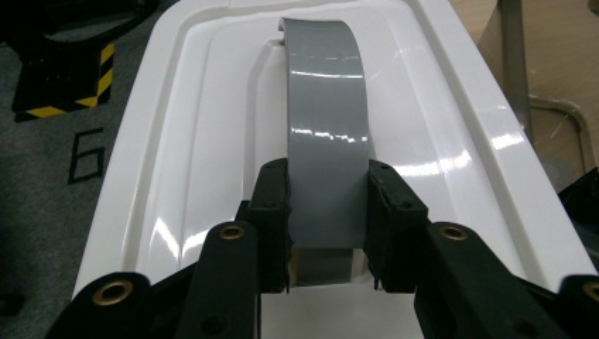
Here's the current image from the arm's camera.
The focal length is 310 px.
> what's the real distance the point at x=396, y=139 to the white lid at x=175, y=141
14 centimeters
> Estimate how far from the lens the point at x=92, y=127 is.
109 centimeters
> what is distance of the white lid at x=175, y=141 to the camera
20 centimeters
> Does the point at x=209, y=198 sit beyond the 10 centimeters mark from the camera? True or false?
true
